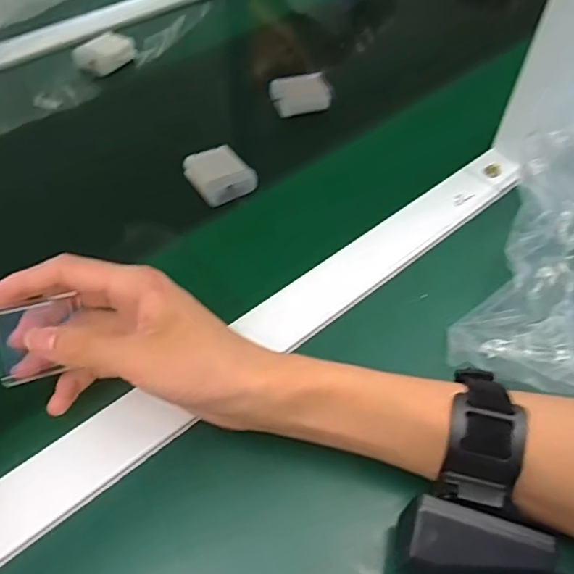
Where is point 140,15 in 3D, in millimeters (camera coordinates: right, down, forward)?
(-171, -318, 638)

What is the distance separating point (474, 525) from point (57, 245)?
3.274 ft

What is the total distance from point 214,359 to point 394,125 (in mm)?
718

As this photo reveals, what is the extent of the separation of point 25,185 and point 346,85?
641 mm

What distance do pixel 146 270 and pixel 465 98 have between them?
67.0cm

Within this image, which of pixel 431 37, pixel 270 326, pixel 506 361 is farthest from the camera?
pixel 431 37

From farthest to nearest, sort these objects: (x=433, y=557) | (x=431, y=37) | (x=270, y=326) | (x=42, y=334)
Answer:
(x=431, y=37)
(x=270, y=326)
(x=42, y=334)
(x=433, y=557)

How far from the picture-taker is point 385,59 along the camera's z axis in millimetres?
1130

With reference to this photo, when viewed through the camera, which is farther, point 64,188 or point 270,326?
point 64,188

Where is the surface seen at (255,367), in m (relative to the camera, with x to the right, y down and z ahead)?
(-0.016, 0.041, 0.280)

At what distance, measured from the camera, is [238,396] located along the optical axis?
0.277 metres

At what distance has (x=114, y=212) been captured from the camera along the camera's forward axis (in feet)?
3.556

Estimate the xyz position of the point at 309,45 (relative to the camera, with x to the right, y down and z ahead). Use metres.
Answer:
(0.043, -0.451, 1.017)

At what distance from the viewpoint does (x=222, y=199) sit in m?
0.439

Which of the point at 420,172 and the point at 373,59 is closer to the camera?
the point at 420,172

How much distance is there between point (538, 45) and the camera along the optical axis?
40.8cm

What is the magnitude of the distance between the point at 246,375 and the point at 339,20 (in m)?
0.923

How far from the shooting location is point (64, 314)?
31.8cm

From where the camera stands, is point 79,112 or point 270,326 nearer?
point 270,326

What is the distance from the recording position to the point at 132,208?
108.9 centimetres

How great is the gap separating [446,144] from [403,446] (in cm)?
68.7

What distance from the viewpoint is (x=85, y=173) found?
3.307 ft

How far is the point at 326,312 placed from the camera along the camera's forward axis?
375 millimetres
